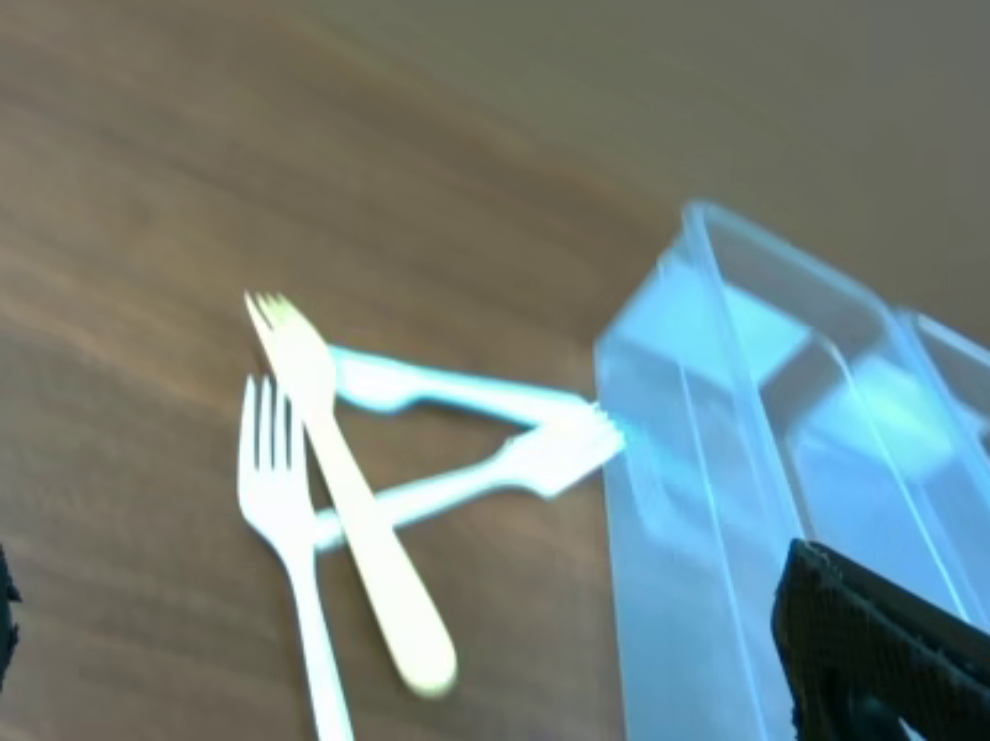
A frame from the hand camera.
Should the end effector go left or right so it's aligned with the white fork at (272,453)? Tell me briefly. Left, that's it.
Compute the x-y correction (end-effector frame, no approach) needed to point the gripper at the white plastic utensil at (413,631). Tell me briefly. You'd go 0.2 inches to the right and 5.5 inches down.
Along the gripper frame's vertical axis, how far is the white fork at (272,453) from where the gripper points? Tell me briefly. It's 4.3 inches down.
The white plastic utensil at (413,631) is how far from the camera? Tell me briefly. Roughly 10.3 inches from the viewpoint.
